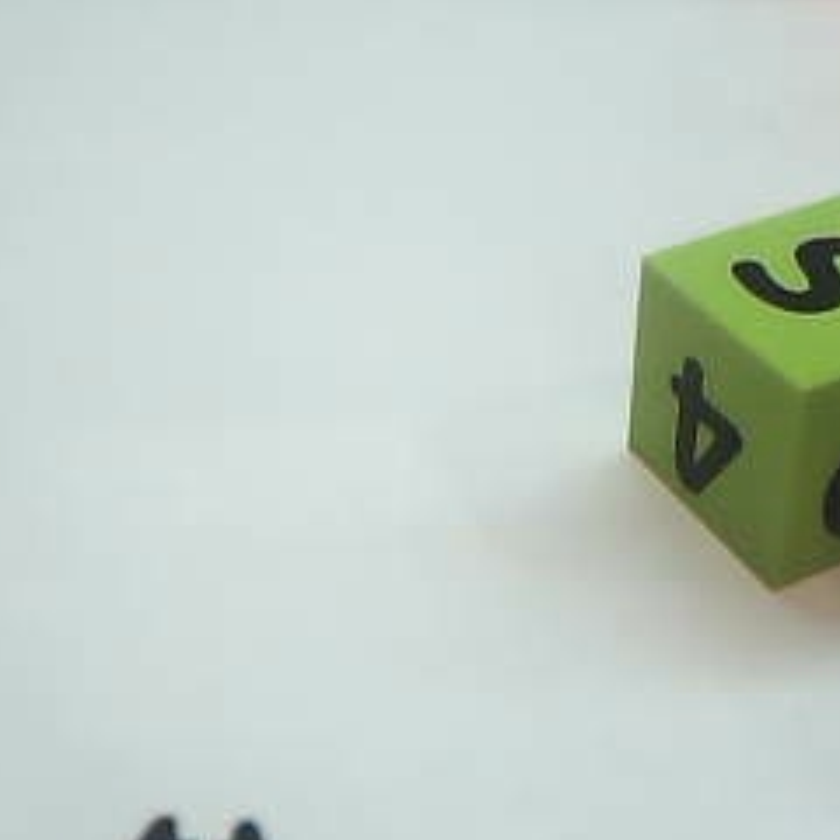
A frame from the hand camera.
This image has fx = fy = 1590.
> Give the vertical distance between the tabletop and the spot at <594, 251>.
~0.0cm
